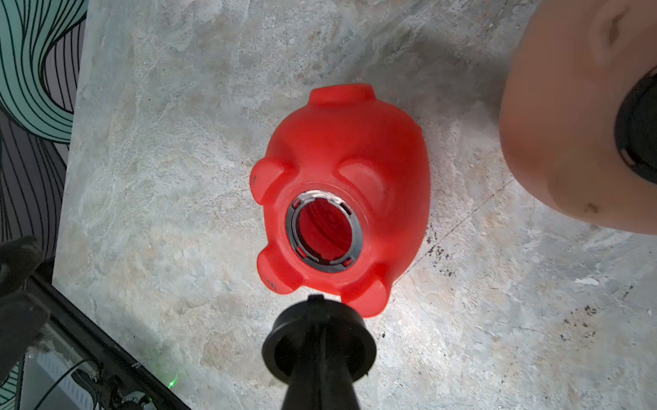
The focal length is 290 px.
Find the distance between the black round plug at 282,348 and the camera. 9.3 centimetres.
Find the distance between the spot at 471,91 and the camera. 20.6 centimetres.
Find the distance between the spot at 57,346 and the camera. 42.2 centimetres.
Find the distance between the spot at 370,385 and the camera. 25.6 centimetres.
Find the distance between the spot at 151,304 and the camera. 35.6 centimetres.
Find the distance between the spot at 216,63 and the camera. 28.8 centimetres.
